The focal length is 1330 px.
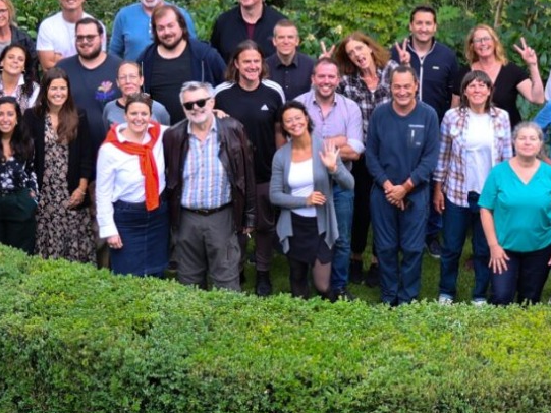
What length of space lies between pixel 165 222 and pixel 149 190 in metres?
0.32

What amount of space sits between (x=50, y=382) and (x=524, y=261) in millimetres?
3273

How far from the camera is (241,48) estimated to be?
8.89m

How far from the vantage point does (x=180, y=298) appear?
743cm

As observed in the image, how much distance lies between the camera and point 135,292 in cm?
751

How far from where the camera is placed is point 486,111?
9021 mm

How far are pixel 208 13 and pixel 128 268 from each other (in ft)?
14.7

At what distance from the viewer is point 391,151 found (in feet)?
29.4

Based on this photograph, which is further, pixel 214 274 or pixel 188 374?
pixel 214 274

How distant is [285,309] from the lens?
24.4 ft

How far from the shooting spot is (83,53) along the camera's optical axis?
9.10 m

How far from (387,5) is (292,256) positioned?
4.68m

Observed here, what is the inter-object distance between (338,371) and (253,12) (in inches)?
159

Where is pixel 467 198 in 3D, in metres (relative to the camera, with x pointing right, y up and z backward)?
(1.31, 0.05, -9.08)

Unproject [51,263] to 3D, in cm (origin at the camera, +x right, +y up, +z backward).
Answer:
(-133, -34, -795)

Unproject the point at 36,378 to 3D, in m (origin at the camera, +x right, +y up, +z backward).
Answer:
(-1.26, -0.91, -7.04)

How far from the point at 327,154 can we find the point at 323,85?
1.66ft

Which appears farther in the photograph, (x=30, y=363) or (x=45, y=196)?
(x=45, y=196)

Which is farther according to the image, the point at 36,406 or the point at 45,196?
the point at 45,196

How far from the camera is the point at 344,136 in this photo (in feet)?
30.0

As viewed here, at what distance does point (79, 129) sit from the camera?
8.76 m
